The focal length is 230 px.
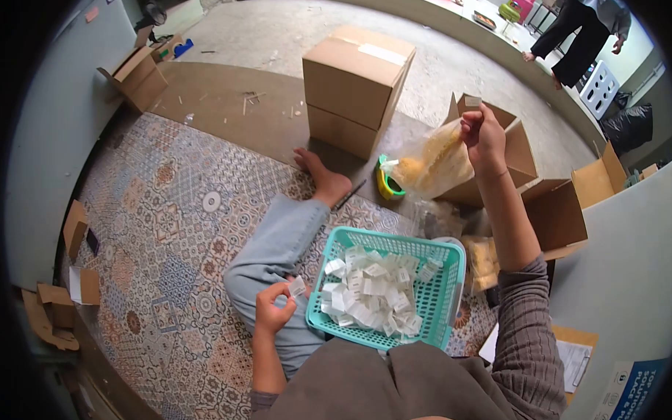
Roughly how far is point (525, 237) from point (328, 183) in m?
0.518

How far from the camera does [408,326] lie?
1.488 ft

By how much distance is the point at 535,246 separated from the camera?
0.767ft

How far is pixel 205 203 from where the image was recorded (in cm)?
68.8

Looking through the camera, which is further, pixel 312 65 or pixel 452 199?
pixel 452 199

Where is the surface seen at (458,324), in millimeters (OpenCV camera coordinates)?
(390, 369, 585)

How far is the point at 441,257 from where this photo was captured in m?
0.491

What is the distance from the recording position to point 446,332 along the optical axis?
1.151 feet

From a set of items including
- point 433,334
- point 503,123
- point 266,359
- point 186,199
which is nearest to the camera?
point 266,359

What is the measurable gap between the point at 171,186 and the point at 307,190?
54.6 centimetres

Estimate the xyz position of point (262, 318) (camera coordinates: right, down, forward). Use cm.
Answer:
(-12.7, 18.1, 33.8)

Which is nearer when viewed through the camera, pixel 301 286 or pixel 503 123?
pixel 301 286

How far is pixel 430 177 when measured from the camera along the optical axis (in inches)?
14.12

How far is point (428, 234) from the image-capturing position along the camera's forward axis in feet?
2.170

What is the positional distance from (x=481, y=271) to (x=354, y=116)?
0.572 metres

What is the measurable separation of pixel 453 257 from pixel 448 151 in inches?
9.60

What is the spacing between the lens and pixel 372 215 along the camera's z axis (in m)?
0.694

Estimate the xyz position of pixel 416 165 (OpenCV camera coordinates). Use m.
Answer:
(0.129, -0.073, 0.345)

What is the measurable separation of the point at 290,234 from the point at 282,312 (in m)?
0.252

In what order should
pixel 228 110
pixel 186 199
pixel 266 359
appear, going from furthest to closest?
pixel 228 110, pixel 186 199, pixel 266 359

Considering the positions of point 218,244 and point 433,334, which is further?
point 218,244

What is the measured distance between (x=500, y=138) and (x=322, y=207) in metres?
0.478

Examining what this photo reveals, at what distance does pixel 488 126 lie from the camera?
0.834 ft
